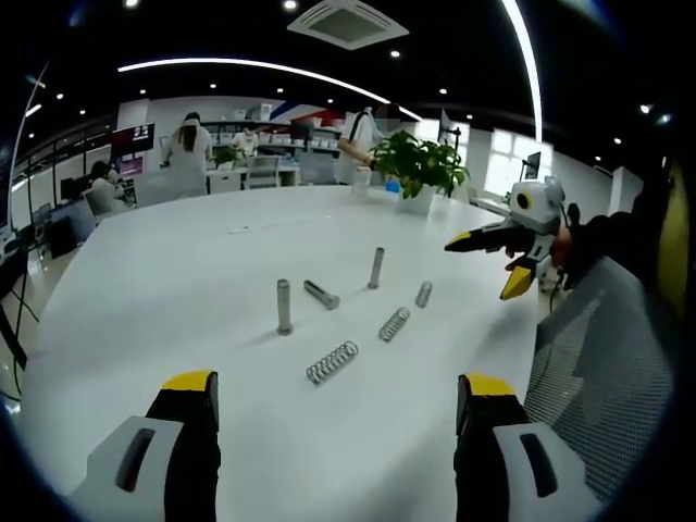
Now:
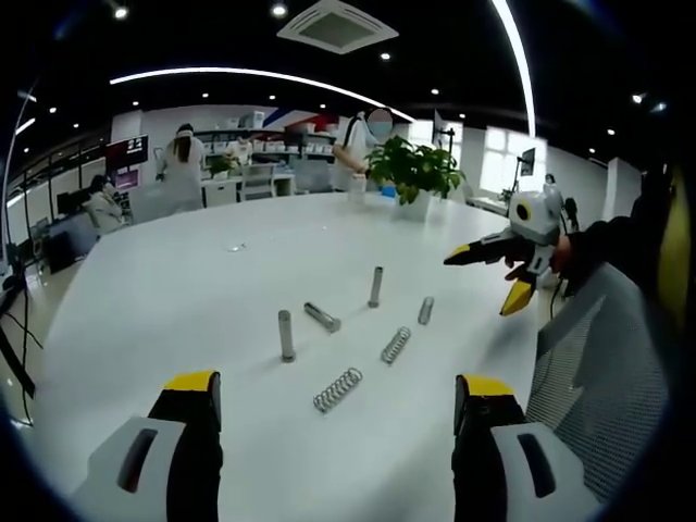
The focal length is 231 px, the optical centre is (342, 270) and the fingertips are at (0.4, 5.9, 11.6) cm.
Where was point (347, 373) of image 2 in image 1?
[343, 346]
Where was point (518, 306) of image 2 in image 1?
[517, 291]
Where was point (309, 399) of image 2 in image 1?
[302, 370]
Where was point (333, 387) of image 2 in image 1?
[328, 359]
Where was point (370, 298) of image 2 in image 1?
[370, 280]
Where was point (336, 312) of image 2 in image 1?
[336, 291]
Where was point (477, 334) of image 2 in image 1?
[476, 320]
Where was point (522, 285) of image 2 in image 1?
[522, 270]
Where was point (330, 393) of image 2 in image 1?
[324, 364]
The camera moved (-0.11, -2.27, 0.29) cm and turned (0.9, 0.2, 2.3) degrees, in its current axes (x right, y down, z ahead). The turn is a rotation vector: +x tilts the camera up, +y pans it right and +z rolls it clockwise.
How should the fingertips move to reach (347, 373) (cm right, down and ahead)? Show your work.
In image 1: (343, 346)
Lens distortion: too large to triangulate
Depth: about 20.5 cm
Right of the camera: about 0.5 cm
Down from the camera: about 9.9 cm
From the fingertips = (right, down, depth) - fingertips = (0.5, 9.9, 20.5) - (0.4, 5.9, 11.6) = (0.1, 4.0, 8.9) cm
Would closing now pinch that exact spot? no
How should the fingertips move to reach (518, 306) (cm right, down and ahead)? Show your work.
In image 1: (517, 291)
Lens distortion: too large to triangulate
Depth: about 19.5 cm
Right of the camera: about 19.1 cm
Down from the camera: about 3.9 cm
From the fingertips = (right, down, depth) - fingertips = (19.1, 3.9, 19.5) - (0.4, 5.9, 11.6) = (18.7, -2.0, 7.9) cm
Would closing now pinch that exact spot? no
